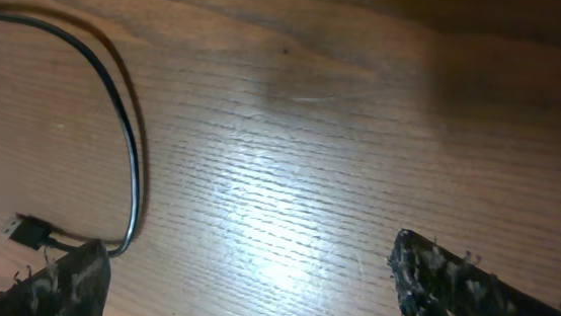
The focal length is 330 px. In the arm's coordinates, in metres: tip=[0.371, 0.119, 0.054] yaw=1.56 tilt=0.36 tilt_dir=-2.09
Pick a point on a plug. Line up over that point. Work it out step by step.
Plug: pixel (26, 230)
Going straight down, the gripper lands at: (284, 191)
Error right in the image ≈ -0.170 m
Error up in the image ≈ -0.049 m
Image right, in the arm's axes = (cos(yaw), sin(yaw)) = (cos(1.56), sin(1.56)) = (0.011, 1.000)
Image up, in the arm's axes = (-sin(yaw), cos(yaw)) = (-1.000, 0.011)
Move = error right × image right + error up × image up = -0.170 × (0.011, 1.000) + (-0.049) × (-1.000, 0.011) = (0.047, -0.171) m
Goal = tip + move = (0.371, 0.119) + (0.047, -0.171) = (0.418, -0.052) m
Length of the move = √(0.047² + (-0.171)²) = 0.177 m
Lined up before moving (within 0.02 m)? 0.177 ≥ 0.02, so no
